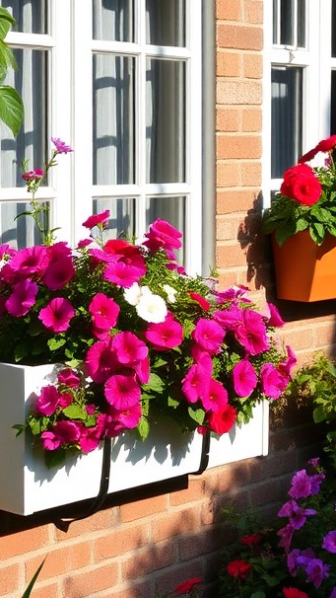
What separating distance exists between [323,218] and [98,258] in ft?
3.93

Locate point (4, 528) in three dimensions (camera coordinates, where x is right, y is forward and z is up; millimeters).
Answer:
(-445, 3177, -623)

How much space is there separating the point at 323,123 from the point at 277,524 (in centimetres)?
153

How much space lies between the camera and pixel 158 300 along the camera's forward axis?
9.82 feet

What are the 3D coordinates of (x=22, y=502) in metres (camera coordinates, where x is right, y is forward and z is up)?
(-0.36, 2.88, -0.50)

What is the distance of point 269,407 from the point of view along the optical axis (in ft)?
13.3

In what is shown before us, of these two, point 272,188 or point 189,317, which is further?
point 272,188

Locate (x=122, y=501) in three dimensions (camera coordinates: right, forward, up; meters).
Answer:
(-0.14, 3.51, -0.61)

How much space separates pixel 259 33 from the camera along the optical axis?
3958 millimetres

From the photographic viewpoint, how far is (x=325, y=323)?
4.40 m

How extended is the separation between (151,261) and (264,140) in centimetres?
101

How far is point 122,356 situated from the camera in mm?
2875

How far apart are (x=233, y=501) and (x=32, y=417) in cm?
132

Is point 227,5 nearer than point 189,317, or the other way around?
point 189,317

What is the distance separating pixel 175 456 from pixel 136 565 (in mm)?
497

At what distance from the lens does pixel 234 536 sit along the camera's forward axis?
13.0 ft

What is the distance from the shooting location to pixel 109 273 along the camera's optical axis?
9.73 feet

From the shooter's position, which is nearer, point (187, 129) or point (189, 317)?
point (189, 317)

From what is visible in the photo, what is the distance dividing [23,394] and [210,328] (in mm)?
544

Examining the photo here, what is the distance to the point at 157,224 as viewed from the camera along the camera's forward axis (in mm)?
3276

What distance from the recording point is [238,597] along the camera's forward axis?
12.0ft
